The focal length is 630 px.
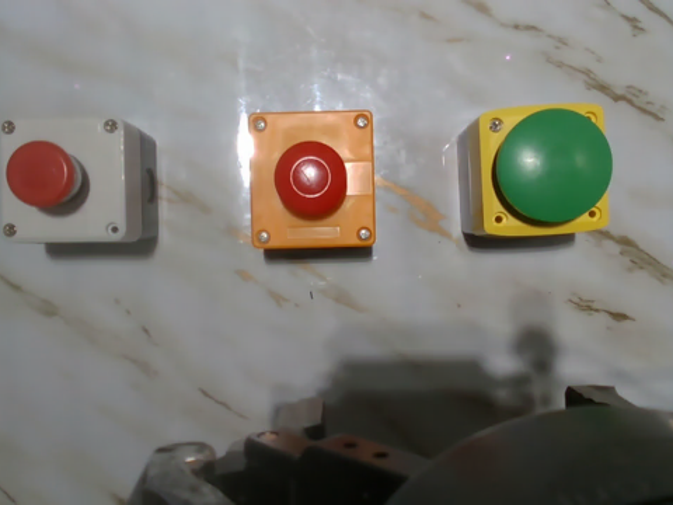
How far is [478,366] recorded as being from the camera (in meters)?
0.430

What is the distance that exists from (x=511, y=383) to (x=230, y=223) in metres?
0.218

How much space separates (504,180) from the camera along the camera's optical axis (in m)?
0.344

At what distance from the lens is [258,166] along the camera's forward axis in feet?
1.190

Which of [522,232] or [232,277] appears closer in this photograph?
[522,232]

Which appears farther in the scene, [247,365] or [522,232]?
[247,365]

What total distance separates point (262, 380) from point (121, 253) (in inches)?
5.05

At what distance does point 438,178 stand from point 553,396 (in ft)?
0.545

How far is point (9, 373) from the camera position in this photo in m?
0.427

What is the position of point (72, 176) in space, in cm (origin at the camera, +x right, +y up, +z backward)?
(-13.9, 4.0, -33.5)

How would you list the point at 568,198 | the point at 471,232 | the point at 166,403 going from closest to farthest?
the point at 568,198 < the point at 471,232 < the point at 166,403

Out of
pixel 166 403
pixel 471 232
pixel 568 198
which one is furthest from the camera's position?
pixel 166 403

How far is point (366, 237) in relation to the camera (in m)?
0.366

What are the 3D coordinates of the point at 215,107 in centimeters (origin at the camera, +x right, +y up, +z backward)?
(-8.1, 9.7, -42.6)

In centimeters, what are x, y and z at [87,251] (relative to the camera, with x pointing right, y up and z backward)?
(-16.7, 0.0, -42.6)

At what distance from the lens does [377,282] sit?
42.9 cm

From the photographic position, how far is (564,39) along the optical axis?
1.399 feet

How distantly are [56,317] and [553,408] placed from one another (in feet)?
1.116

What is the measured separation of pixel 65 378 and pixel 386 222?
0.241m

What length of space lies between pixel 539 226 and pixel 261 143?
0.164 m

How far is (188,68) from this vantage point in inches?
16.74

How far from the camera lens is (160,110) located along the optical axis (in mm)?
426
